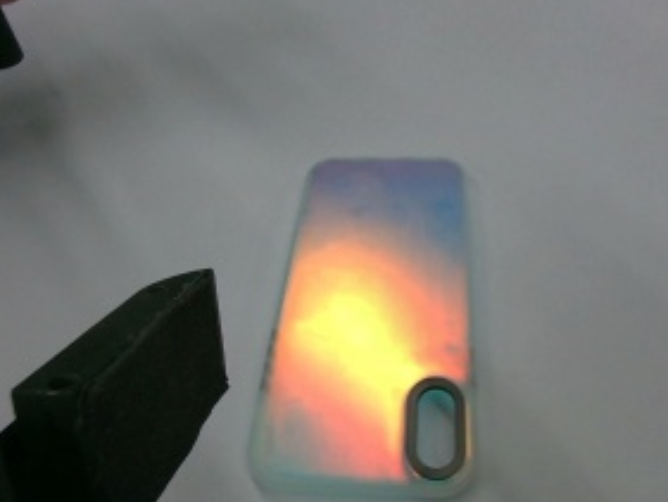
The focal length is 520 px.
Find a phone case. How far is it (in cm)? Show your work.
Position in the image: (369, 346)
Edge pixels: (276, 328), (467, 328)
Span in the image = 467 - 276 = 191 px
True span: about 7.5 cm
Depth = focal length * true span / span in the image = 520 * 7.5 / 191 = 20.4 cm
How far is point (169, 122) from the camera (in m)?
0.28
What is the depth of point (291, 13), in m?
0.35
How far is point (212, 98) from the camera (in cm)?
29.4
